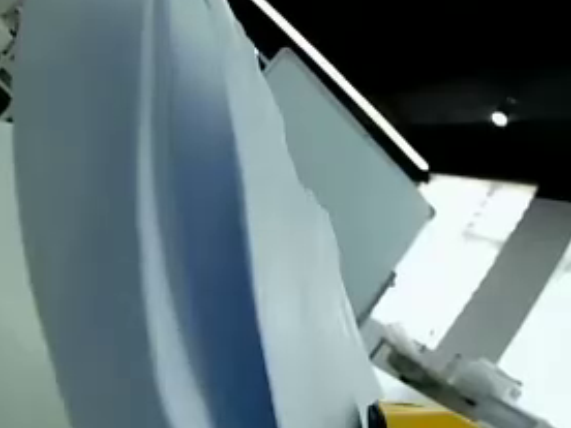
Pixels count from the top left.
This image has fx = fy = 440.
Is it the spot at pixel (518,344) or the spot at pixel (472,112) that's closer to the camera?
Options: the spot at pixel (518,344) | the spot at pixel (472,112)
the spot at pixel (518,344)
Next: the spot at pixel (441,300) or the spot at pixel (551,257), which is closer to the camera?
Options: the spot at pixel (551,257) | the spot at pixel (441,300)
the spot at pixel (551,257)
How much farther away does the spot at pixel (468,325) sit than the spot at pixel (557,416)?
Options: 1.06 metres | 4.08 metres | 8.02 metres | 2.08 metres
1.06 metres
How far is the spot at pixel (555,257) from me, looking through this camera?
Options: 2.88 metres | 5.90 metres
2.88 metres
distance from the spot at pixel (555,257) to the spot at pixel (518,344)?
Options: 1.53 metres | 3.09 metres | 0.76 metres
0.76 metres
Calculate the distance from the spot at pixel (468,325) to the spot at pixel (472,112).
Options: 1.85 metres | 3.51 metres
1.85 metres
